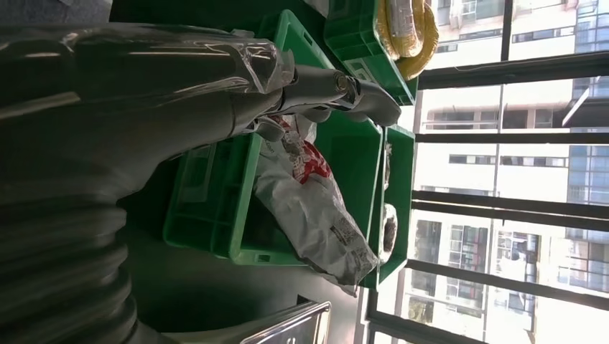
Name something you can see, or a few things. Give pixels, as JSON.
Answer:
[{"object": "box", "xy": [209, 208]}]

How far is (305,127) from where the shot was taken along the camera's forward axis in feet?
1.536
